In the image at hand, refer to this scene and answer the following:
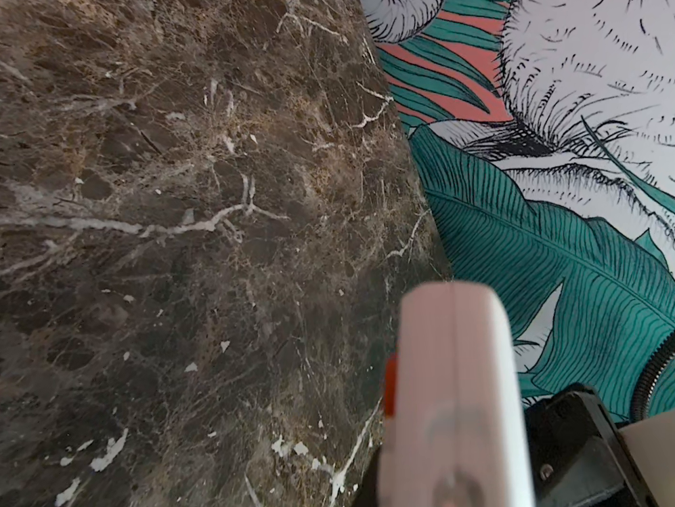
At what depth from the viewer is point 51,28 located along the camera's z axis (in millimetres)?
289

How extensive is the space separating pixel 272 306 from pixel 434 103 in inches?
19.85

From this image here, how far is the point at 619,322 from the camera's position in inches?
27.69

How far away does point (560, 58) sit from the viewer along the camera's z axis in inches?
24.89

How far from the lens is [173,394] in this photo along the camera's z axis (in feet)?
0.99

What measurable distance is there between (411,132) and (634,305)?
470 millimetres

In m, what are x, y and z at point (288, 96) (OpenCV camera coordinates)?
(-0.045, -0.147, 0.466)

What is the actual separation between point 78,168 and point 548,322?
0.72 metres

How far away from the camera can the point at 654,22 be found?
0.56 meters

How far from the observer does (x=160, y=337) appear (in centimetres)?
30.2

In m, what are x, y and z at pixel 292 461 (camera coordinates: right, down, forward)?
(-0.027, 0.140, 0.364)

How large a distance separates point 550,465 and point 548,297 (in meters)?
0.61

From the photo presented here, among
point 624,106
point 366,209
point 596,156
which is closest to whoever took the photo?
point 366,209

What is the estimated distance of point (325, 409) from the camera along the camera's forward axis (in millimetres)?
406

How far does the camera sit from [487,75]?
0.69 metres

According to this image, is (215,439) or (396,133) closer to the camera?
(215,439)

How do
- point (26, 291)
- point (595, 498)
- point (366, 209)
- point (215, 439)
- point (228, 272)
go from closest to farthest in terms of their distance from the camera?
point (595, 498) → point (26, 291) → point (215, 439) → point (228, 272) → point (366, 209)

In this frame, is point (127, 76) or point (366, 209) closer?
point (127, 76)

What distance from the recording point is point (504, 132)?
70.5 centimetres

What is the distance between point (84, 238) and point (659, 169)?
0.71 metres

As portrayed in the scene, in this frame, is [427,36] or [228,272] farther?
[427,36]

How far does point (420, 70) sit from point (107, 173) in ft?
1.89

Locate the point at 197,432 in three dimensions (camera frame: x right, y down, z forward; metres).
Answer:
(-0.077, 0.097, 0.308)
